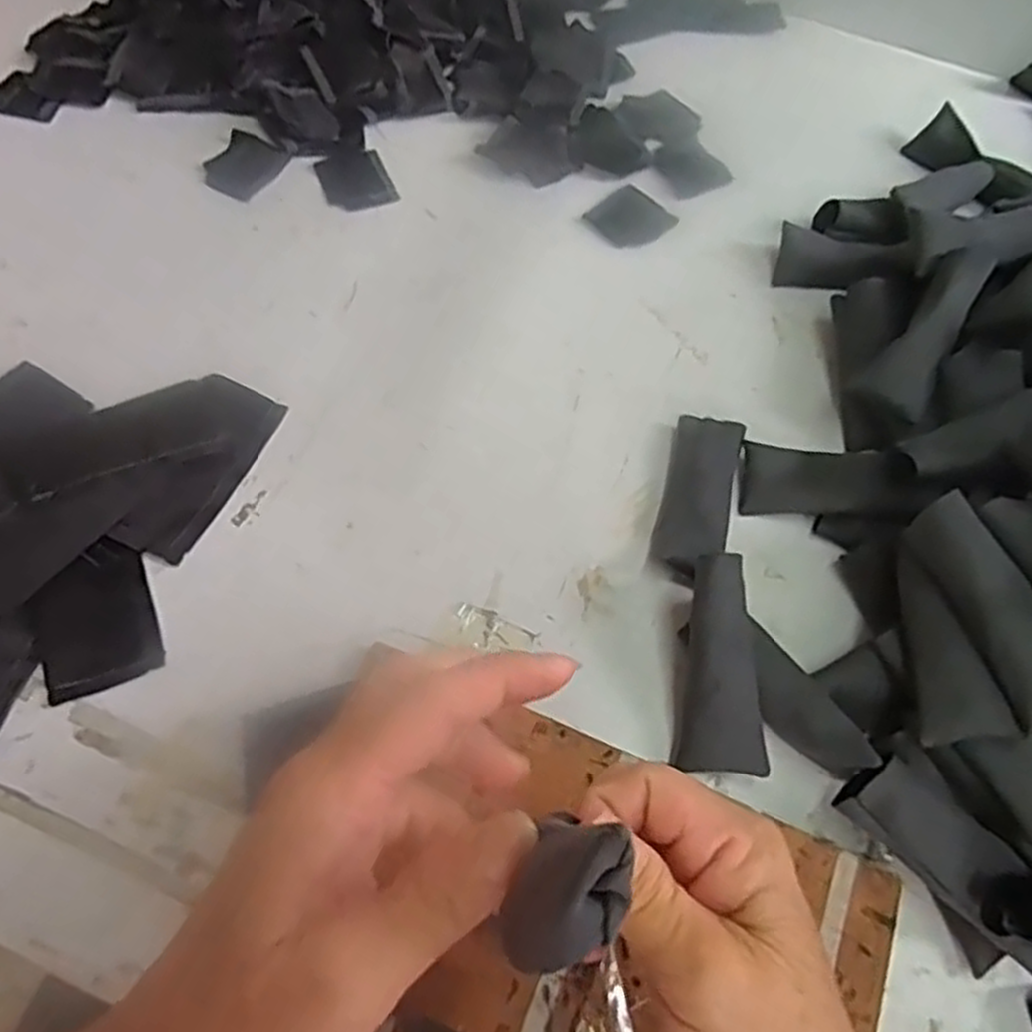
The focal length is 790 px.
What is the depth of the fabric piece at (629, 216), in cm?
57.4
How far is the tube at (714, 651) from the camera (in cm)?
38.7
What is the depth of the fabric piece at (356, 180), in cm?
57.0
